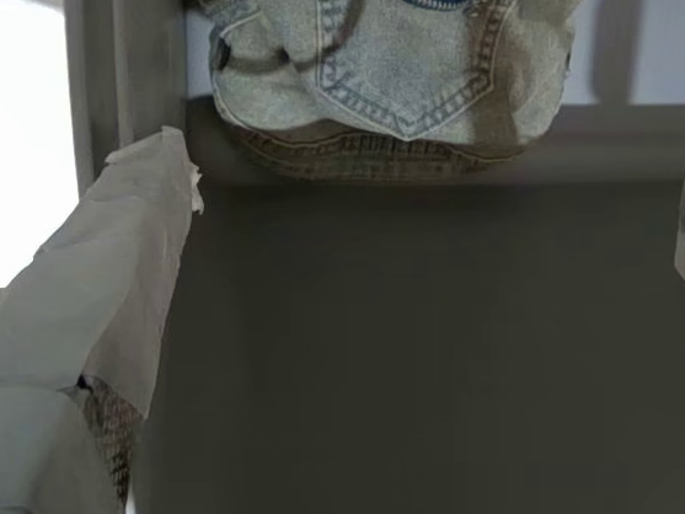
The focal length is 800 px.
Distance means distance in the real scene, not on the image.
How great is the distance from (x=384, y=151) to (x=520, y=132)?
6.8 cm

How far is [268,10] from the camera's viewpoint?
34.1 centimetres

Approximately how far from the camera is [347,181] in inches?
15.96

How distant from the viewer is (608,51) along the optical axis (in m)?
0.431

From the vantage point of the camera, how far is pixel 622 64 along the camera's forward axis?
0.435 meters

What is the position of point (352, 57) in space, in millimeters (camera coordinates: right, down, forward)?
(3, -88, 346)

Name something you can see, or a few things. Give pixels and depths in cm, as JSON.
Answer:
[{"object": "clothes", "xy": [407, 1], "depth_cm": 33.4}]

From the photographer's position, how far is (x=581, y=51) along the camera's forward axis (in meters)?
0.428

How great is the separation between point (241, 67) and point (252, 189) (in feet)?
0.212

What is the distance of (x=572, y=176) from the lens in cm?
42.3

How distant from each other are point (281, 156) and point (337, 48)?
0.073 metres

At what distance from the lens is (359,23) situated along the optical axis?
339 mm

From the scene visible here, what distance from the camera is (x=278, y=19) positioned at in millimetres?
341

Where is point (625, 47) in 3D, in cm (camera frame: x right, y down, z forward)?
(15.7, -11.7, 43.3)

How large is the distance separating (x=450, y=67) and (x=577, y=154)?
0.117 m
